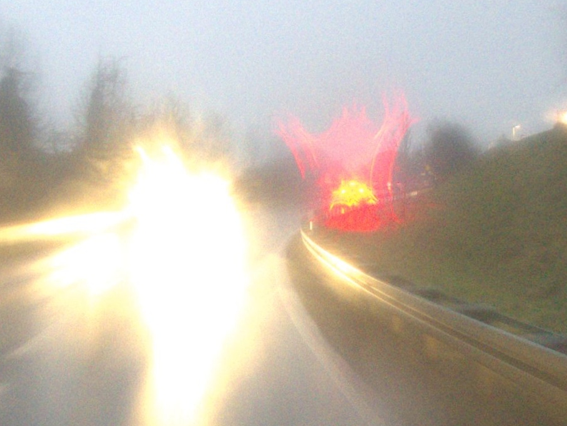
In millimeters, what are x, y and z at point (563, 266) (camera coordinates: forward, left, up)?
(16832, -4523, -819)

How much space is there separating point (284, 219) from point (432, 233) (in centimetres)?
742

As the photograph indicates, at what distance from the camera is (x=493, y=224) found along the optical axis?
950 inches

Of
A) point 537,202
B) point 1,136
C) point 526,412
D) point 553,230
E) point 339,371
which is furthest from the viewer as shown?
point 1,136

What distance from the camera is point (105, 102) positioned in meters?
51.8

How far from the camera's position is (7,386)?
27.2ft

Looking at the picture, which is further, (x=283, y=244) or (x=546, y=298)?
(x=283, y=244)

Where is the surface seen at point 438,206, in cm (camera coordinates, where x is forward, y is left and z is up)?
(3546, -532, 22)

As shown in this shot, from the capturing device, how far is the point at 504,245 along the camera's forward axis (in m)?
21.1

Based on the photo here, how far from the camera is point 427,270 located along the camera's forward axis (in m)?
23.9

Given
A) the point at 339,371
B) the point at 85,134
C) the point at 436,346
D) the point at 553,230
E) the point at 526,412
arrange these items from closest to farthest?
the point at 526,412 → the point at 339,371 → the point at 436,346 → the point at 553,230 → the point at 85,134

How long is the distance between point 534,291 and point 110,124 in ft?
127

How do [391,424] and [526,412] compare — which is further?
[526,412]

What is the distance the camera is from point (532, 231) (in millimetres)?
20597

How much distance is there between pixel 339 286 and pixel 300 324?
21.3ft

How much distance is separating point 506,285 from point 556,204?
3582 millimetres

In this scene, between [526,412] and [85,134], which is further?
[85,134]

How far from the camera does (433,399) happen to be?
888 centimetres

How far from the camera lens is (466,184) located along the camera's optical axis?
114ft

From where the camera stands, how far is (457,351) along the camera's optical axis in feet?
37.6

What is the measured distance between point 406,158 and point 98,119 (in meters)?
21.1

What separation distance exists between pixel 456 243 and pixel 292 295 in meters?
8.80

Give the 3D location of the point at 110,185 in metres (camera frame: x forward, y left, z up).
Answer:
(52.49, 9.11, 1.39)
